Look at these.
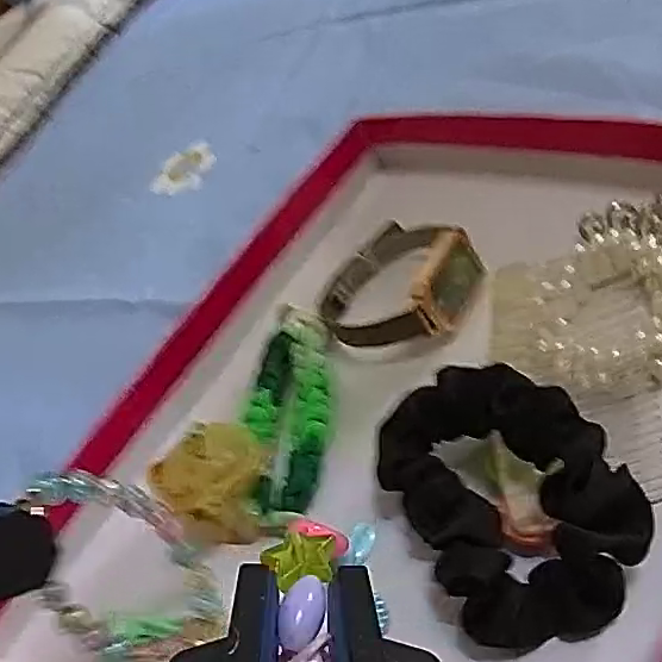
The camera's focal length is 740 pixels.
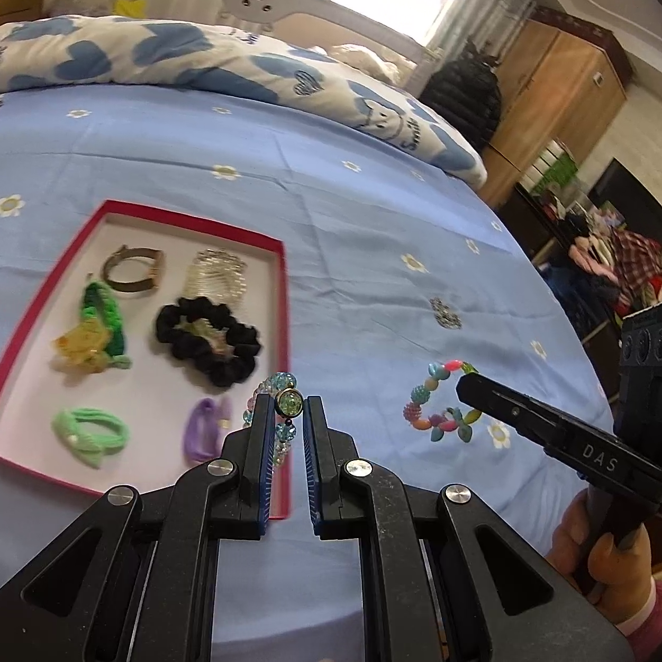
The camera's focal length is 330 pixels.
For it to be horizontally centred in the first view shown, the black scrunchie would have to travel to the left.
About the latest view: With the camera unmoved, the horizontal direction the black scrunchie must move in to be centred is right.
